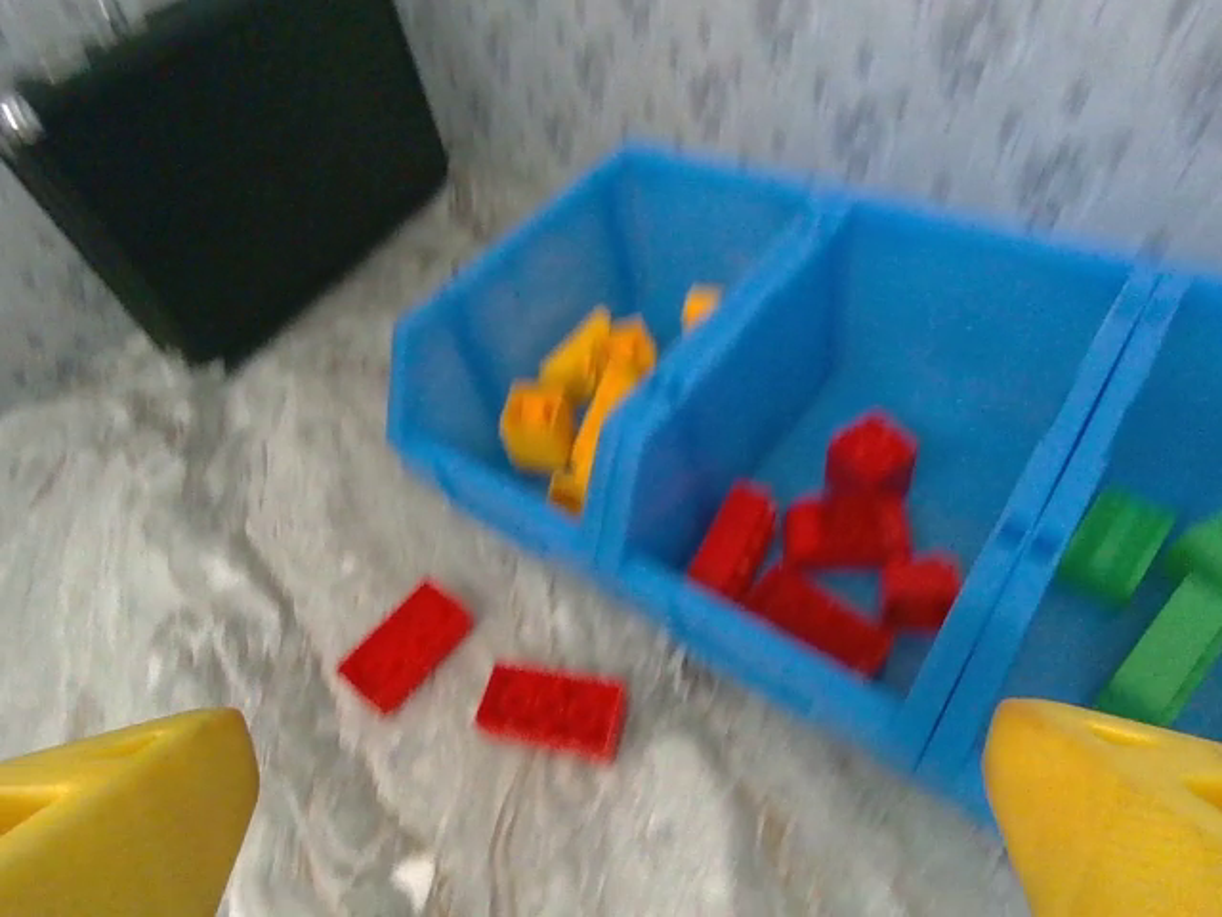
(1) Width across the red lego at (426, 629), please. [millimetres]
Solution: approximately 35 millimetres
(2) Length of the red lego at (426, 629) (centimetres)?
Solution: approximately 6.2 centimetres
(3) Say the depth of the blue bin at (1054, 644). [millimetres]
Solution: approximately 334 millimetres
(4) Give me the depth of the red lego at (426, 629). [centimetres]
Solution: approximately 37.3 centimetres
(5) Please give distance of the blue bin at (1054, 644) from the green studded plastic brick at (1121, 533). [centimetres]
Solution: approximately 6.1 centimetres
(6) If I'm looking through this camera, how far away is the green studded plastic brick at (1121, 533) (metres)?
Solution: approximately 0.341 metres
